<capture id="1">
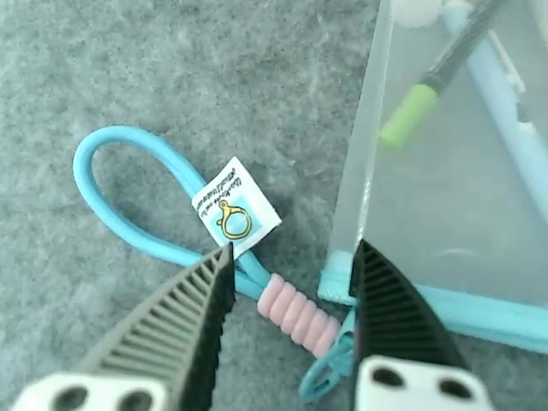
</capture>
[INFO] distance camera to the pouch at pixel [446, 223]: 6.0 inches
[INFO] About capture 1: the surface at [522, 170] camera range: 6.1 inches
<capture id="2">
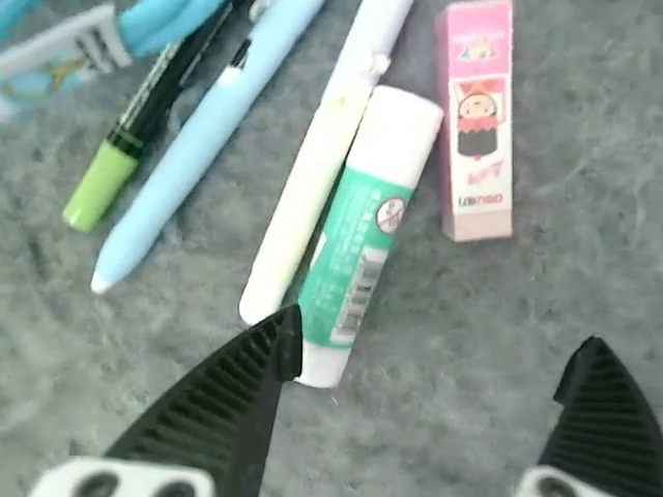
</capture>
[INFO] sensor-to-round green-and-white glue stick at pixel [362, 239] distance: 5.2 inches
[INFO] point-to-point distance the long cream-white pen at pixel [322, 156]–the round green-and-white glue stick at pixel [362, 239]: 1.0 inches
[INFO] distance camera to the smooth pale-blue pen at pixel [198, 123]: 5.2 inches
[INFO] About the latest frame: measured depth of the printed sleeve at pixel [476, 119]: 4.9 inches
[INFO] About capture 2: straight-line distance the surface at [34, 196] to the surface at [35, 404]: 2.7 inches
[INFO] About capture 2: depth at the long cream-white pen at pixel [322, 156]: 5.3 inches
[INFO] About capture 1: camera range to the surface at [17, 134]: 7.1 inches
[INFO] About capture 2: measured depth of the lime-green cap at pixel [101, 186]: 5.4 inches
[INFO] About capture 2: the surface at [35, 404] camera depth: 6.0 inches
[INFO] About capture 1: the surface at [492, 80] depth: 6.6 inches
